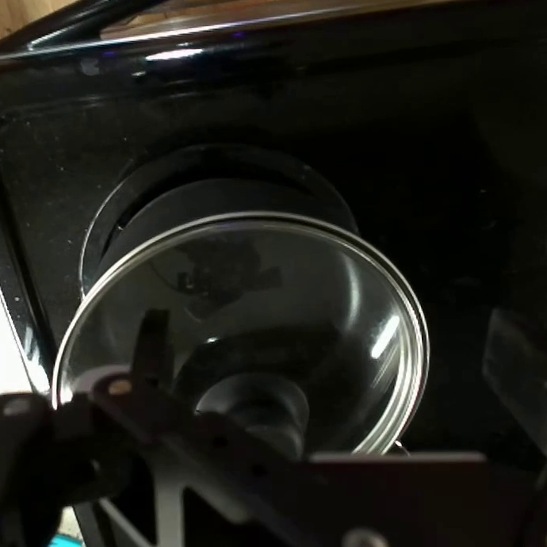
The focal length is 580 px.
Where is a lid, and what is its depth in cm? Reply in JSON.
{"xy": [286, 299], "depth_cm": 37.7}
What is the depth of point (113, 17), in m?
0.38
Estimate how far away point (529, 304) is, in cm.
41.9
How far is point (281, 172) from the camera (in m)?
0.35
